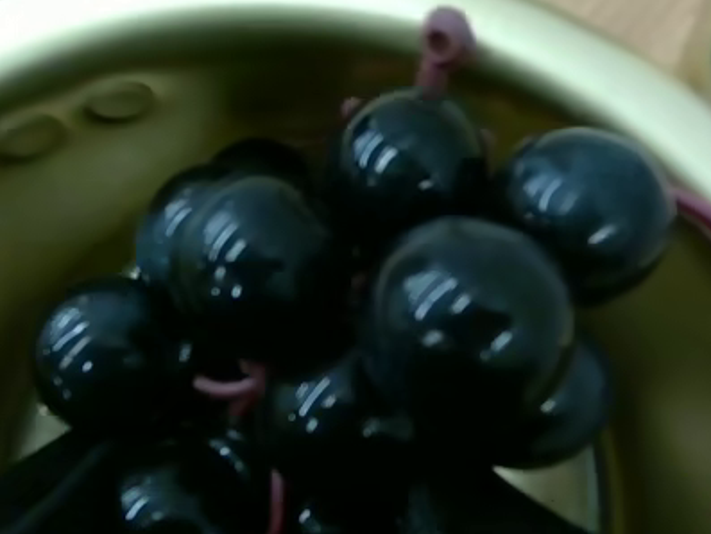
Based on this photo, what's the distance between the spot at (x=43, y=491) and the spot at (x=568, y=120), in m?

approx 0.075 m

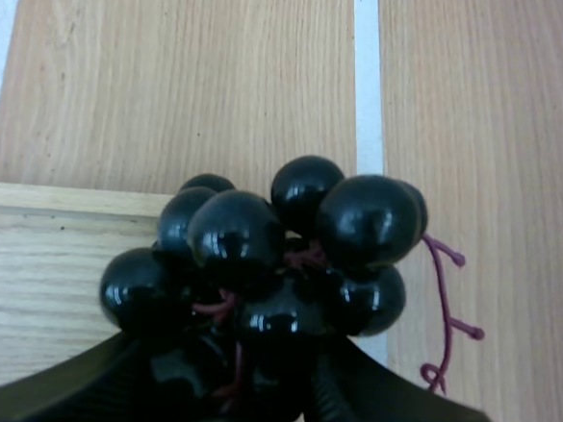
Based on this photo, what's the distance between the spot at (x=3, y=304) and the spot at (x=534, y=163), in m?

approx 0.226 m

